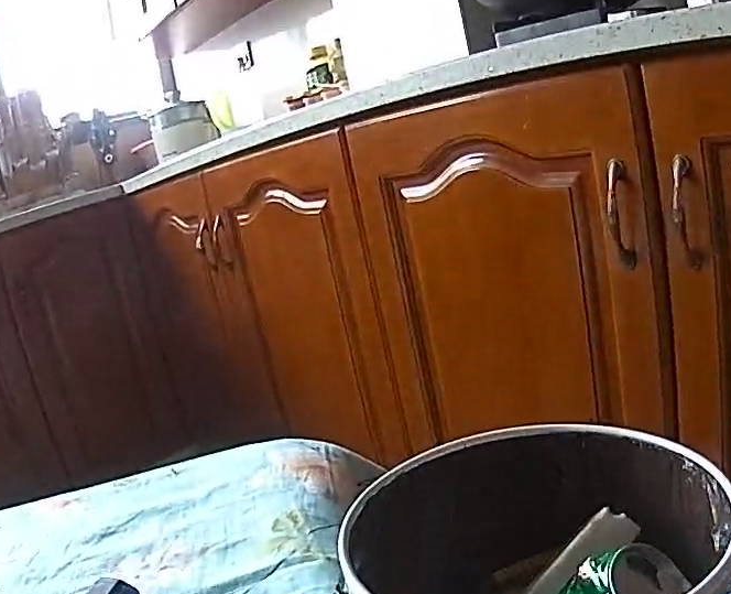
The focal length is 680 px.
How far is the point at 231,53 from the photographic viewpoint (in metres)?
2.142

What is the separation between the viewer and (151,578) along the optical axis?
38.5cm

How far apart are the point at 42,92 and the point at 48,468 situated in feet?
3.764

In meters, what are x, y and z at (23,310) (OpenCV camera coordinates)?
(-0.832, 0.010, 1.502)

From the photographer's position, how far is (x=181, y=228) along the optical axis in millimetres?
1449

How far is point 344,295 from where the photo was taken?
1.073 meters

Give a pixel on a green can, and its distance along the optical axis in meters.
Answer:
(620, 586), 0.259 meters

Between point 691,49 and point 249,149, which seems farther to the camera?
point 249,149

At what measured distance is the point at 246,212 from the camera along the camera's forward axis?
1.222m

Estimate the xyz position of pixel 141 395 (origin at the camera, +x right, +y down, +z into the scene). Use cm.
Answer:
(-58.7, 24.2, 168.9)

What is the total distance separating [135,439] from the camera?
168.2 centimetres

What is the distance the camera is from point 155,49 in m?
2.223

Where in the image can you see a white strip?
[570,559]

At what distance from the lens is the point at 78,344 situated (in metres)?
1.588

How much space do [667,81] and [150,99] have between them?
2.122m

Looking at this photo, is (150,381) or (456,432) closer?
(456,432)

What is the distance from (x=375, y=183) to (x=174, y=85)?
181.0 cm

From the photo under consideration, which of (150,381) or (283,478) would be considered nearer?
(283,478)

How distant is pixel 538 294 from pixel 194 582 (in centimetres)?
54.0
